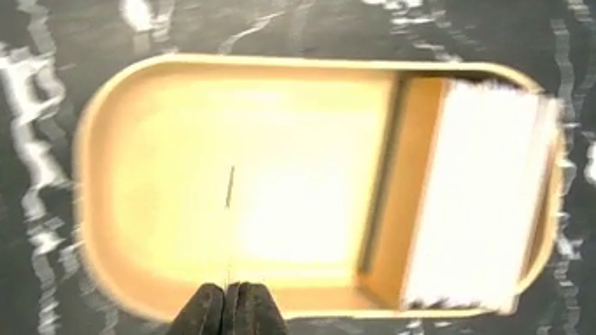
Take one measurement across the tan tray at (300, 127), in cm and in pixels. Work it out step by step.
Actual size ≈ 10.7 cm
Edges: (301, 317), (309, 59)
Size in the image = √((309 − 301)² + (317 − 59)²) = 258 px
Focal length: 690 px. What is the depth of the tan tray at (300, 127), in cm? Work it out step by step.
Depth = focal length × actual size ÷ size in the image = 690 × 10.7 ÷ 258 = 28.6 cm
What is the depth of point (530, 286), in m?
0.332
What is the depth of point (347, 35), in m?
0.300
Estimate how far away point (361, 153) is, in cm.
30.3
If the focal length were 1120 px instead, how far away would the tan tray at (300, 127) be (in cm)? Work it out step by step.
Depth = focal length × actual size ÷ size in the image = 1120 × 10.7 ÷ 258 = 46.4 cm
